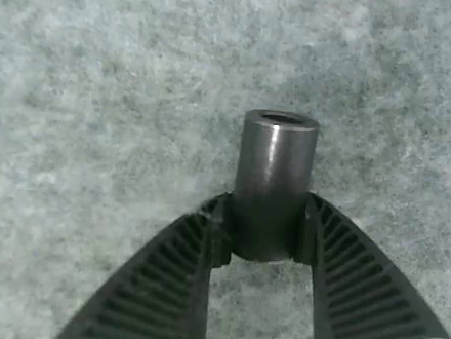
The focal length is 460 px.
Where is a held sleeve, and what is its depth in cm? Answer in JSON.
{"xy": [275, 164], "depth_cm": 11.5}
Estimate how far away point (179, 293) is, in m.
0.091
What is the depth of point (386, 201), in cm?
14.5
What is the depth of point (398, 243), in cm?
14.6
